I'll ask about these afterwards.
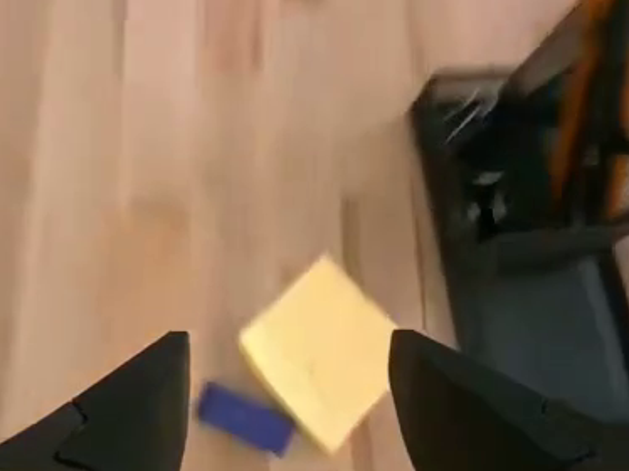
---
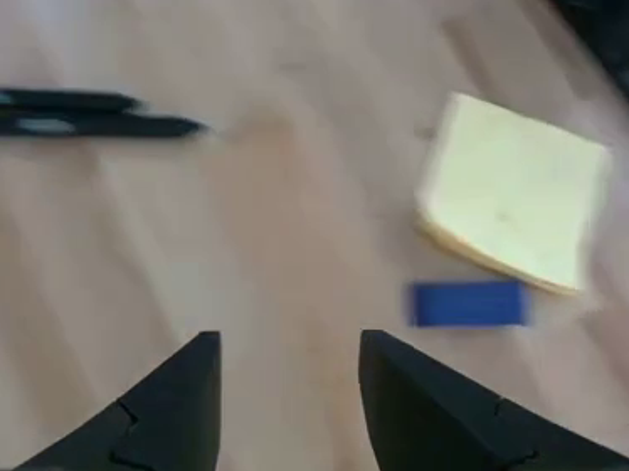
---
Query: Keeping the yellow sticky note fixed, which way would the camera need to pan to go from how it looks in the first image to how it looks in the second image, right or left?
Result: left
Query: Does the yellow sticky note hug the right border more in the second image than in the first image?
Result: yes
